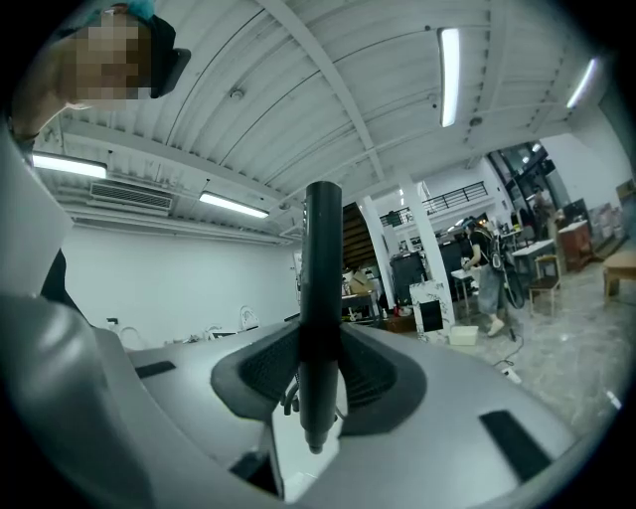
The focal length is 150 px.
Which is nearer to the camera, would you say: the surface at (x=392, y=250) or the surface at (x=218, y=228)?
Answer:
The surface at (x=218, y=228).
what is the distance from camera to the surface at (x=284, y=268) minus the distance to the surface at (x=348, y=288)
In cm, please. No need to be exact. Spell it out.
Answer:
One hundred sixty-one centimetres.
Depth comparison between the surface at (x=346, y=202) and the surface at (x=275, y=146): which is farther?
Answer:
The surface at (x=346, y=202).
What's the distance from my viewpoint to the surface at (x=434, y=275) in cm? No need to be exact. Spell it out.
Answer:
One hundred ninety-five centimetres.
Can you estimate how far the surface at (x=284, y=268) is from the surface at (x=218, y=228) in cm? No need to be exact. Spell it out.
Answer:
Two hundred twenty-two centimetres.
